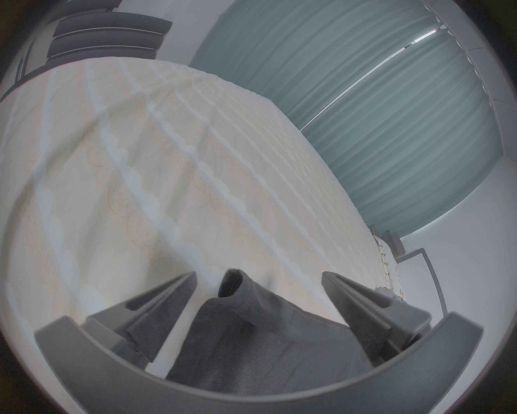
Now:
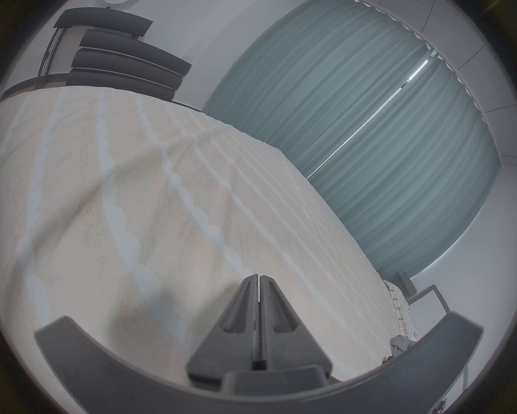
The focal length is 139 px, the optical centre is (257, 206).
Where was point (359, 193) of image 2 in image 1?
[353, 147]
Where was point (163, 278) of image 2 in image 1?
[145, 175]
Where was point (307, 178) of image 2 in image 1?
[300, 129]
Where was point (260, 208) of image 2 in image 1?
[238, 140]
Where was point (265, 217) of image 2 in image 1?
[241, 147]
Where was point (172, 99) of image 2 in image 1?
[154, 58]
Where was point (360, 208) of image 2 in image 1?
[354, 162]
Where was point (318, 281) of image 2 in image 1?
[294, 206]
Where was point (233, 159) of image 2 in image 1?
[214, 101]
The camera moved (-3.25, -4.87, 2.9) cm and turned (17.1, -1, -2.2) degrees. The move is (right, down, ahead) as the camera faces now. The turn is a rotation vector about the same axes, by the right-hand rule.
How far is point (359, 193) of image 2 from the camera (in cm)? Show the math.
Same point in image 1: (353, 147)
Lens distortion: too large to triangulate
Depth by eye ~ 109.6 cm
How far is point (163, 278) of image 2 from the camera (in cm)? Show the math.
Same point in image 1: (145, 175)
Lens distortion: too large to triangulate
Depth by eye ~ 7.7 cm
